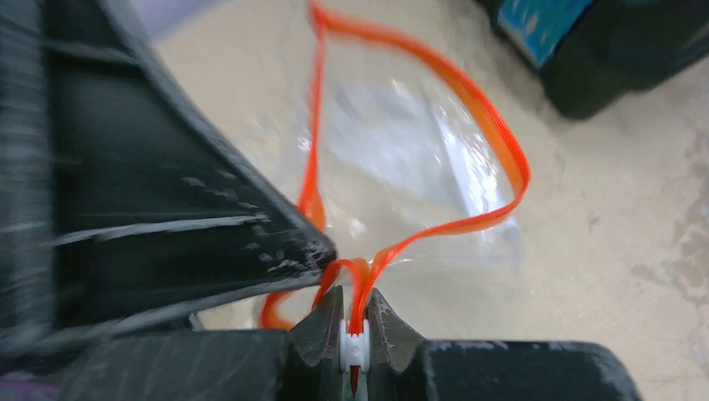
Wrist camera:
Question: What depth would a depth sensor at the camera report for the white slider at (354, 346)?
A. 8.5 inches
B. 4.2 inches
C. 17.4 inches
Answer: B.

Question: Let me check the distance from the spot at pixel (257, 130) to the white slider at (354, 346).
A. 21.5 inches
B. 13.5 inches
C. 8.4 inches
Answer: B.

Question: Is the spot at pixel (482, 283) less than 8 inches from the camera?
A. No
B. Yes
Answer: A.

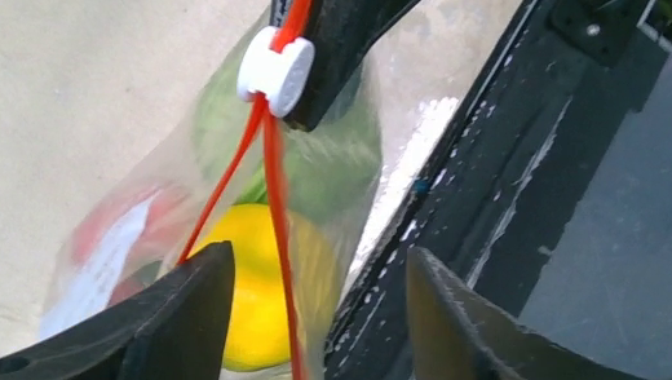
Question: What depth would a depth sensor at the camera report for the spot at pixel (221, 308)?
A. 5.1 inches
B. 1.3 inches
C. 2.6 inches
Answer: A.

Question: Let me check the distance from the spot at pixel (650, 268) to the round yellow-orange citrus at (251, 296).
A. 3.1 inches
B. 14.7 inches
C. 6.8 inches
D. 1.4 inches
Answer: B.

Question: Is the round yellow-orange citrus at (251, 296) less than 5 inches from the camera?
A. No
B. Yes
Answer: A.

